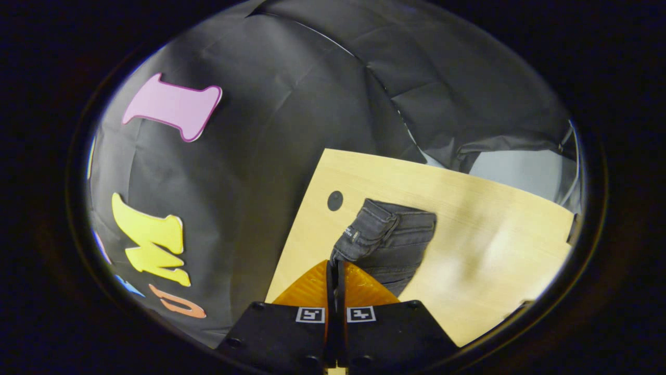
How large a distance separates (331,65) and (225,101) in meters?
0.36

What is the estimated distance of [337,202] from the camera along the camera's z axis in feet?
1.31

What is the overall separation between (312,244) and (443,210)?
13.17 inches

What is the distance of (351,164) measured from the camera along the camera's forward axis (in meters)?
0.40

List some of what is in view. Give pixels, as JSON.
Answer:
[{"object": "waist", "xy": [364, 235]}]

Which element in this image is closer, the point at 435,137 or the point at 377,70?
the point at 377,70

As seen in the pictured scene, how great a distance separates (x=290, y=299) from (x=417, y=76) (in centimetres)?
74.0

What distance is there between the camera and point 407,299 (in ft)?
0.69

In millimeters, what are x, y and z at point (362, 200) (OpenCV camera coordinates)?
(60, 22, 347)

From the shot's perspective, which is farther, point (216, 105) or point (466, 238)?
point (216, 105)

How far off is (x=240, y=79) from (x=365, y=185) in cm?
50.4

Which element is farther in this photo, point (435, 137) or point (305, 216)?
point (435, 137)

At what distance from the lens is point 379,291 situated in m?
0.09

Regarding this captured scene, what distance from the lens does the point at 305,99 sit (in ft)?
1.44

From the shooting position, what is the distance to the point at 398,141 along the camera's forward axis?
0.73 m

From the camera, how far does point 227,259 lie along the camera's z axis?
0.47m

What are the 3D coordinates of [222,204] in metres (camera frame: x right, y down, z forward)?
(-0.334, 0.045, 0.420)

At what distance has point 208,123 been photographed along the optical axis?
12.67 inches
